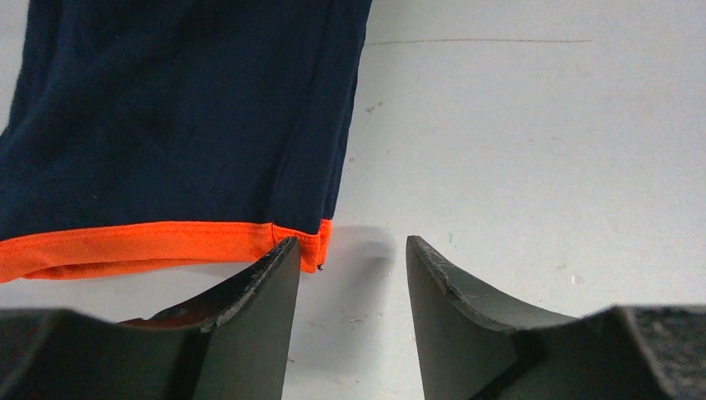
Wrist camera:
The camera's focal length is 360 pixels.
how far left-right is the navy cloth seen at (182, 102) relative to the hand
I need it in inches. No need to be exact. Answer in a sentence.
Taken left-right from the claw, the navy cloth seen at (182, 102) is located 3 in left.
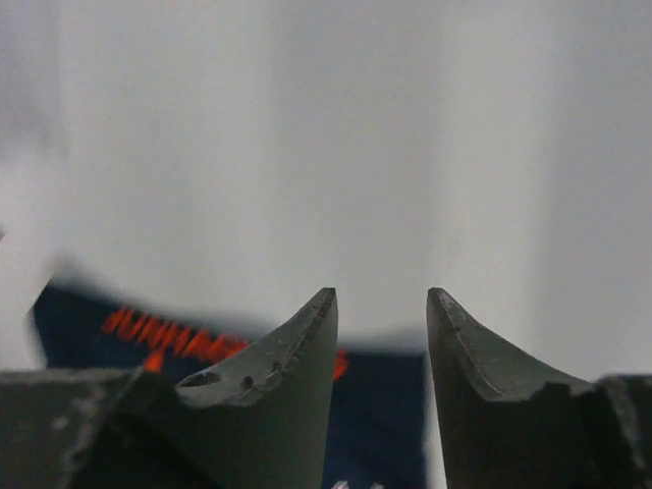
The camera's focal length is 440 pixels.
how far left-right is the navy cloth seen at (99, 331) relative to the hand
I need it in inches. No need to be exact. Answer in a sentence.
Taken left-right from the claw, the navy cloth seen at (99, 331) is located 9 in left.
